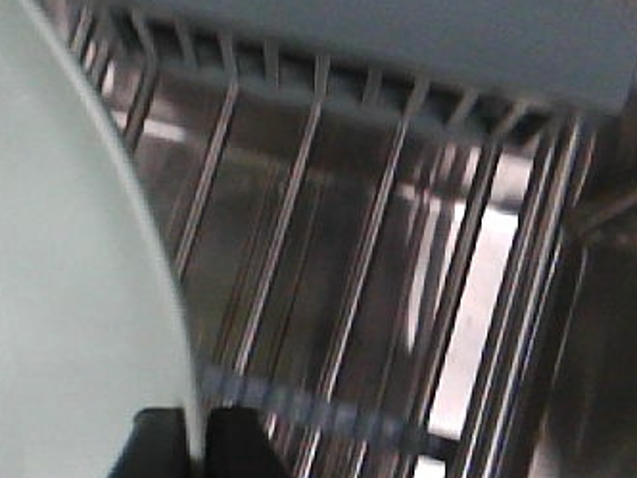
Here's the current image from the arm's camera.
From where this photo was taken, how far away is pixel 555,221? 335 mm.
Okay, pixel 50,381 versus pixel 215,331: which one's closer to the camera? Pixel 50,381.
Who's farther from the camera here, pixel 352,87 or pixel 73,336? Pixel 352,87.
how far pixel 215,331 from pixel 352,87 104 mm.
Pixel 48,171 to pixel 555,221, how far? 236 mm.
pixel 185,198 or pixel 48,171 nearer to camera Pixel 48,171.
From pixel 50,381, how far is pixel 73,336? 8 mm.
